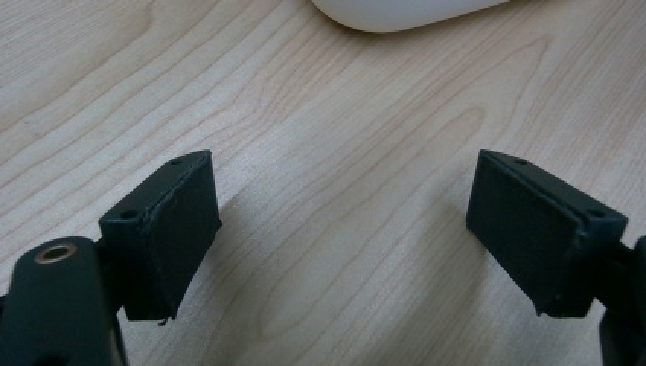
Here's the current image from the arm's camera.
**Say the depth of the spot at pixel <357, 253>. Answer in a sentence.**
Relative to the camera, the spot at pixel <357, 253> sits at a depth of 4.1 inches.

**Can you see whether the spot at pixel <188, 221> or the spot at pixel <620, 192> is farther from the camera? Answer in a sentence.**
Of the pair the spot at pixel <188, 221> and the spot at pixel <620, 192>, the one farther out is the spot at pixel <620, 192>.

**From the camera, how far is the spot at pixel <402, 253>? Answer in a sentence.**
Looking through the camera, the spot at pixel <402, 253> is about 4.2 inches away.

